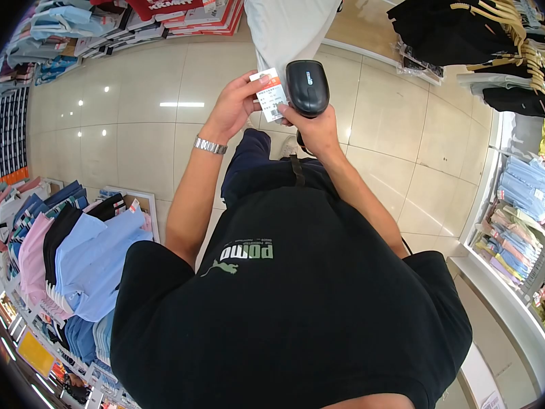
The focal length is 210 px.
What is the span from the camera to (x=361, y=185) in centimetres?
34.8

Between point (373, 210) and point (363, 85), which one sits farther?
point (363, 85)

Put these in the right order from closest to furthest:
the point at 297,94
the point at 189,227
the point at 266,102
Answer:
the point at 297,94 < the point at 266,102 < the point at 189,227

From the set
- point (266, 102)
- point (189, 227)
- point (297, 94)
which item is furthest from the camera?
point (189, 227)

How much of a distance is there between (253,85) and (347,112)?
108.9cm

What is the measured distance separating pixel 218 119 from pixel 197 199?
0.476 ft

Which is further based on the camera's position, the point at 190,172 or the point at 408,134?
the point at 408,134

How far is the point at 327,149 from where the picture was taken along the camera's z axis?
1.055 ft

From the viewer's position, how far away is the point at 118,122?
3.831ft

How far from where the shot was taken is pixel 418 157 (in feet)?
4.03

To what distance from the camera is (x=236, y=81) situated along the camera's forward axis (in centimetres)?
31.3

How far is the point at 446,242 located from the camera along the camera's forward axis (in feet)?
4.72

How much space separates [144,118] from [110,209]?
2.243 feet

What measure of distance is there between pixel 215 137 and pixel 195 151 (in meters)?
0.04

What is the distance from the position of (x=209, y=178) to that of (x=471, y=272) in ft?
7.06

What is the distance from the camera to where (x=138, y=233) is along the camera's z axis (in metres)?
1.10

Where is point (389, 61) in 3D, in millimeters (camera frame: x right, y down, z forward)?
(726, -910, 937)

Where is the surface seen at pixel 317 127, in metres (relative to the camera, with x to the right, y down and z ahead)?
(0.071, -0.122, 0.310)

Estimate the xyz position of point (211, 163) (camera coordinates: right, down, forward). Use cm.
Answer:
(-10.9, -7.2, 35.6)

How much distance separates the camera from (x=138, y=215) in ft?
3.51

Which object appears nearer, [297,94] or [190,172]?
[297,94]

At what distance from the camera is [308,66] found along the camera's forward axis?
0.938 ft

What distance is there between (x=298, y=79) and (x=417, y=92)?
1.36m
